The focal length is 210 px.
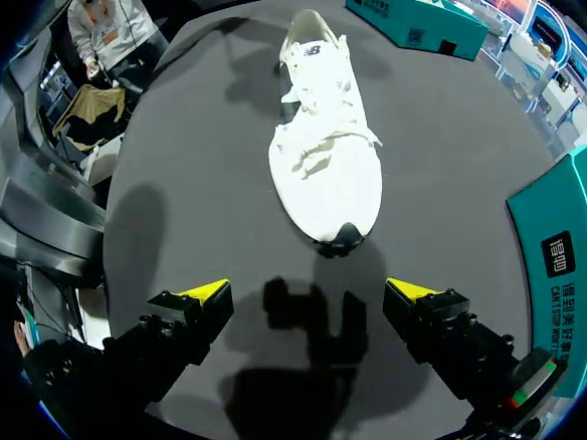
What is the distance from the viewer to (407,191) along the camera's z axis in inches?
8.59

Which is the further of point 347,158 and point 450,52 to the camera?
point 450,52

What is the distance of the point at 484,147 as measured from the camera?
0.225 metres

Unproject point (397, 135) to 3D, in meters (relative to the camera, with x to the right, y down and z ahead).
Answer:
(0.137, -0.112, 0.243)

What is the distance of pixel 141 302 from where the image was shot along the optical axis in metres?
0.205

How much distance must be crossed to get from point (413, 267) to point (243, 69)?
415 millimetres

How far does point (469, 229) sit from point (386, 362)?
0.182 m

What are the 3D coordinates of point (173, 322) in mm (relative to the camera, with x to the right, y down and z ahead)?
(-44, 38, 62)

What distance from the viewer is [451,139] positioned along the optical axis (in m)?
0.235

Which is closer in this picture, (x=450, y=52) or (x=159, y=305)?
(x=159, y=305)

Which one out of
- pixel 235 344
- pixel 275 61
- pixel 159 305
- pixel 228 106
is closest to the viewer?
pixel 159 305

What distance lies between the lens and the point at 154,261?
0.220 m

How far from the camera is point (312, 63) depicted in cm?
16.9

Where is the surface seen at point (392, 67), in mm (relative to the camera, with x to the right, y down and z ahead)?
(182, -285, 293)

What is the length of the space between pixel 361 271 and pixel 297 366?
0.380 feet

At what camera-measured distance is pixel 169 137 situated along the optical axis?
281mm

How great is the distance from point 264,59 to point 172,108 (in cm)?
19.9

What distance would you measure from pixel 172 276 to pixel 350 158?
0.225 meters

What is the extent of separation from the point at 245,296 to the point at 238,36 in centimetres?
57.9

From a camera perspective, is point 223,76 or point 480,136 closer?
point 480,136

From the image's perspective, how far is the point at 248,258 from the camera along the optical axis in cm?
21.3

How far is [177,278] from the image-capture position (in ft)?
0.695

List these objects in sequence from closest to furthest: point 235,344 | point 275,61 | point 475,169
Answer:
point 235,344, point 475,169, point 275,61
